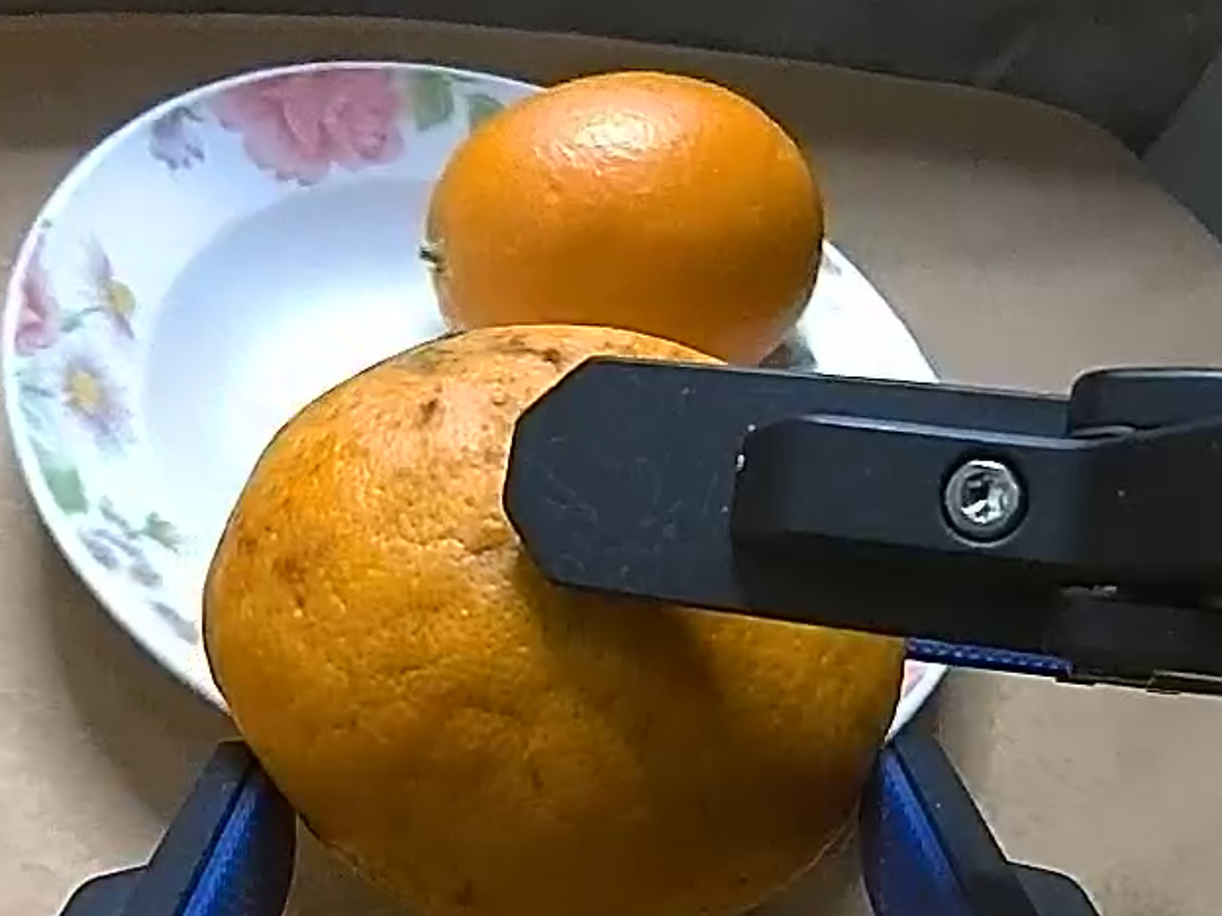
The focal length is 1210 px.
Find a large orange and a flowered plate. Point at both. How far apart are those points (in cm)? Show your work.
Large orange: pixel (554, 771), depth ≈ 9.8 cm
Flowered plate: pixel (214, 267), depth ≈ 22.2 cm
Difference across the image ≈ 9.2 cm
Depth difference = 22.2 - 9.8 = 12.4 cm
Distance = √(difference across the image² + depth difference²) = √(9.2² + 12.4²) = 15.4 cm
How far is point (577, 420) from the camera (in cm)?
9.3
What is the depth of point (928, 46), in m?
0.374
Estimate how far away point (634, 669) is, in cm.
9.9
